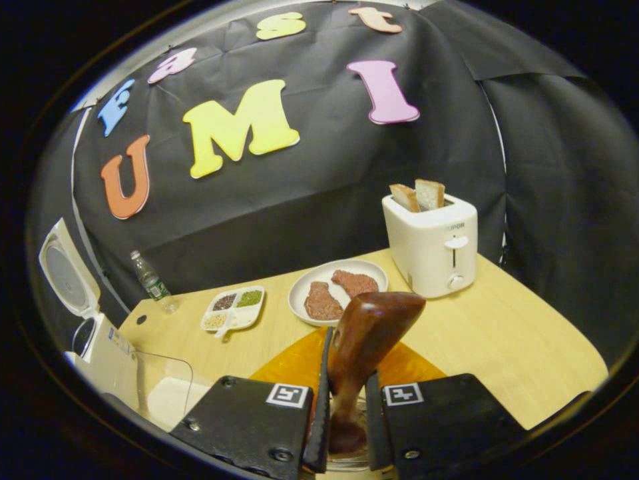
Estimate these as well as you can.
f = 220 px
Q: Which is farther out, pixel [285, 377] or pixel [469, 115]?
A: It's pixel [469, 115].
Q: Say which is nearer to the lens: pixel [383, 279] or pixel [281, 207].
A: Should be pixel [383, 279].
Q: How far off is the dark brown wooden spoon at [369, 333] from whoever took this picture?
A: Its depth is about 67 millimetres.
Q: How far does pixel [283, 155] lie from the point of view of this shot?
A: I'd say 567 millimetres.
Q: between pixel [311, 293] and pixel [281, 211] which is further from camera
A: pixel [281, 211]
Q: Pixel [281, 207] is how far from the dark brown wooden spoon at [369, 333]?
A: The distance is about 571 millimetres.
